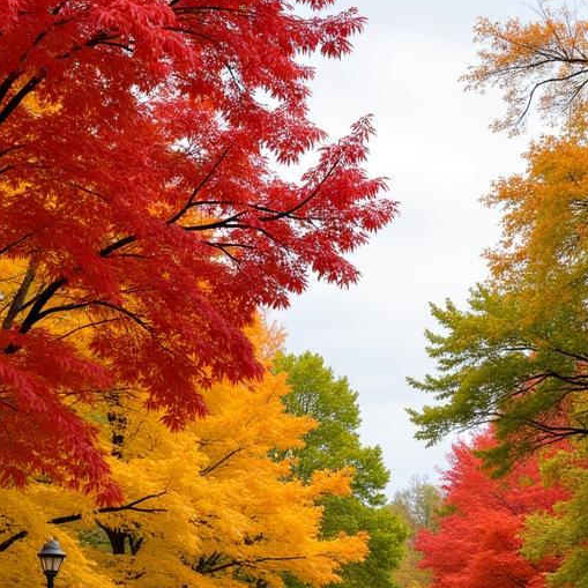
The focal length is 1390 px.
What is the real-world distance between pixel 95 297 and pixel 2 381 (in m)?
1.81

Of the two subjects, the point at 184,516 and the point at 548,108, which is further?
the point at 548,108

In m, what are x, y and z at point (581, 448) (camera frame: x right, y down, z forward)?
(5.65, 3.03, 27.02)

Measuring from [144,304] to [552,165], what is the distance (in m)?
8.55

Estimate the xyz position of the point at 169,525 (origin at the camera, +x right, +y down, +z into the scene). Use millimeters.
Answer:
(-1831, 3385, 20355)

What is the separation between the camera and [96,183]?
41.5 ft

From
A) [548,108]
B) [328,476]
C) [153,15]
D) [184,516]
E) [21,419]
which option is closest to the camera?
[153,15]

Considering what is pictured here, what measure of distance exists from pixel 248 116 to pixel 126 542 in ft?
59.1

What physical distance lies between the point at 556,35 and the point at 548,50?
0.32m

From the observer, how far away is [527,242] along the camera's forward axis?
885 inches

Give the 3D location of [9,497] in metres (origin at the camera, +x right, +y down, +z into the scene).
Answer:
(-3.66, 2.62, 18.02)

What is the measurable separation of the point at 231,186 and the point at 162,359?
1923 mm

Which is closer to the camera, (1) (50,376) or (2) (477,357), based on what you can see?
(1) (50,376)

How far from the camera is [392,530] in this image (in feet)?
153

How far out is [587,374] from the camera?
73.7ft

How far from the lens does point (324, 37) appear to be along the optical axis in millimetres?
14079

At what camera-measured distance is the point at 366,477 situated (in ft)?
159

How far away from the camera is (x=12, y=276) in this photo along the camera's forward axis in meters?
18.5

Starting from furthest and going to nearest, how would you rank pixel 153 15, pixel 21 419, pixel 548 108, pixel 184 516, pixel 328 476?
1. pixel 328 476
2. pixel 548 108
3. pixel 184 516
4. pixel 21 419
5. pixel 153 15

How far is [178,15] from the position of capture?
13.1 m

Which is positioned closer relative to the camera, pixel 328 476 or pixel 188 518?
pixel 188 518

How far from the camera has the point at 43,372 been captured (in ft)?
42.4

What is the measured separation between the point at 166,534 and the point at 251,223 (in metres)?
7.57
